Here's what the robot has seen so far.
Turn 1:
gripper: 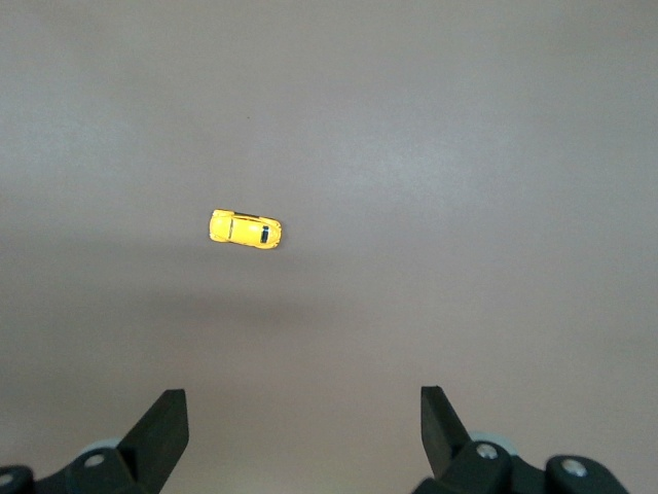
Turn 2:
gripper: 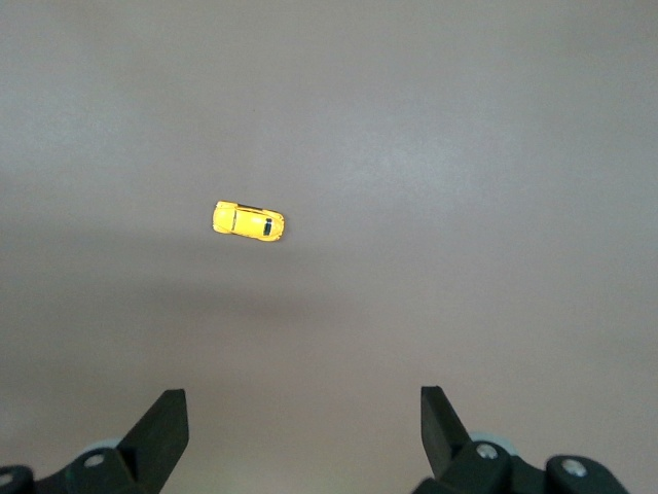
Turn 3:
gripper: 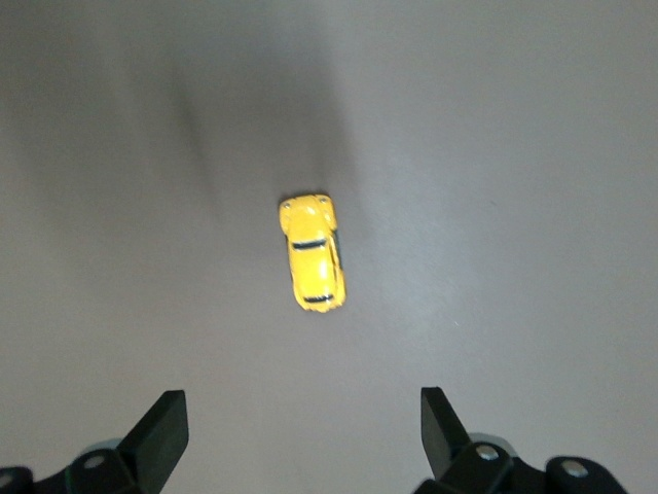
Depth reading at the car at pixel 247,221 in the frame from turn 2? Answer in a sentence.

The car at pixel 247,221 in the frame from turn 2 sits 57.5 cm from the camera.

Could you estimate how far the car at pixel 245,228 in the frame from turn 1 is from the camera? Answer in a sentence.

The car at pixel 245,228 in the frame from turn 1 lies at roughly 57.1 cm from the camera.

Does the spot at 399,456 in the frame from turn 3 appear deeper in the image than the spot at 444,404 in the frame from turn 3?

yes

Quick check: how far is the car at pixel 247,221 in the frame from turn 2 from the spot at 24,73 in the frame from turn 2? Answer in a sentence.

The car at pixel 247,221 in the frame from turn 2 and the spot at 24,73 in the frame from turn 2 sit about 40.3 cm from each other.

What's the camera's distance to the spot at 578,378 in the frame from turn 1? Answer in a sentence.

The distance from the camera to the spot at 578,378 in the frame from turn 1 is 62.9 cm.

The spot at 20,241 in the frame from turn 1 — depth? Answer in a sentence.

The distance from the camera to the spot at 20,241 in the frame from turn 1 is 61.1 cm.

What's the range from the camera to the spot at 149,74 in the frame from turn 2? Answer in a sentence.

The camera sees the spot at 149,74 in the frame from turn 2 at a depth of 58.6 cm.

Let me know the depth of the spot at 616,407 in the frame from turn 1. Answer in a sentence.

The camera depth at the spot at 616,407 in the frame from turn 1 is 63.4 cm.

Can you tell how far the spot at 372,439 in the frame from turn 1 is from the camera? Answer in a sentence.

The estimated depth of the spot at 372,439 in the frame from turn 1 from the camera is 64.5 cm.

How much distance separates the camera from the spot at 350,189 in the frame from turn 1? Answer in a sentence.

The distance from the camera to the spot at 350,189 in the frame from turn 1 is 59.8 cm.

